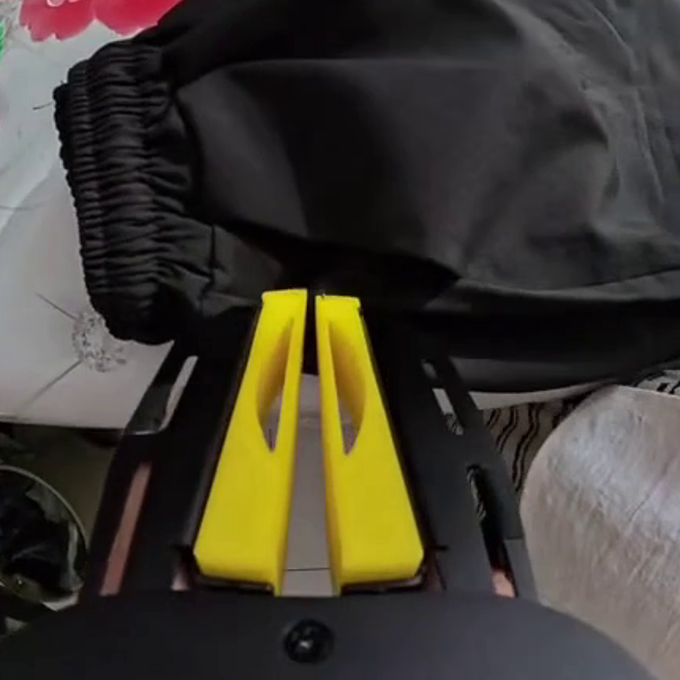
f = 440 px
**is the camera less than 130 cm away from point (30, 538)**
Yes

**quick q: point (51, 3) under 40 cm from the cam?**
Yes

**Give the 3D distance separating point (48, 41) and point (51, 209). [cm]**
12.5 cm

